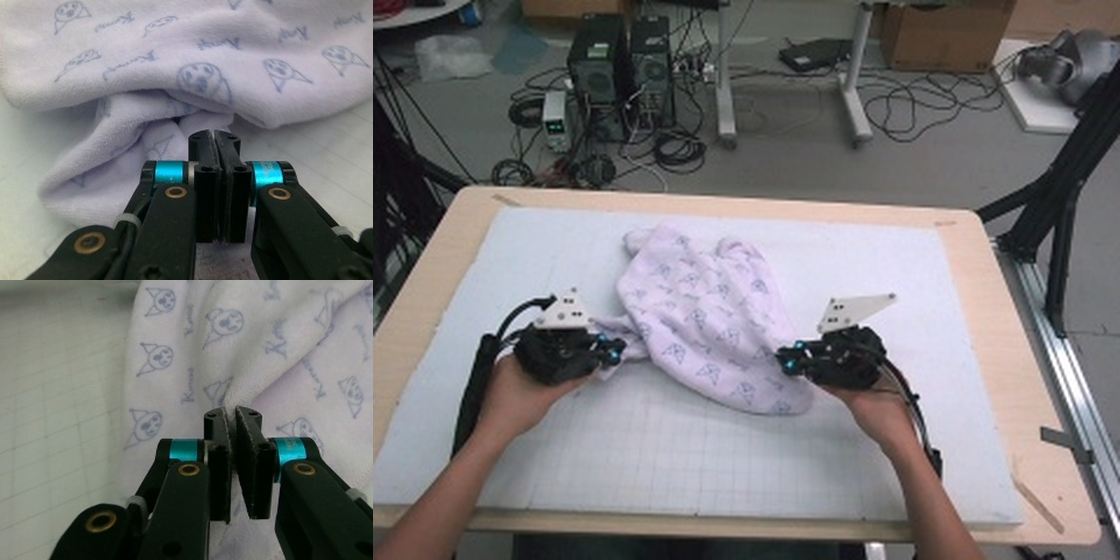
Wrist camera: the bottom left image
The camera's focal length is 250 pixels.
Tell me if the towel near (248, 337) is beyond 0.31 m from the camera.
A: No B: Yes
A: No
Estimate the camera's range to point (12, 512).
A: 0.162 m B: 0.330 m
A: 0.162 m
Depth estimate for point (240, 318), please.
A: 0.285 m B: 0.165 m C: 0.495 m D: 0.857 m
B: 0.165 m
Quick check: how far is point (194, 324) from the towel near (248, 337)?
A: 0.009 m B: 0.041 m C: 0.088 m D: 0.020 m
B: 0.041 m
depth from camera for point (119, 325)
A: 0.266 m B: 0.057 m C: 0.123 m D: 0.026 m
A: 0.266 m
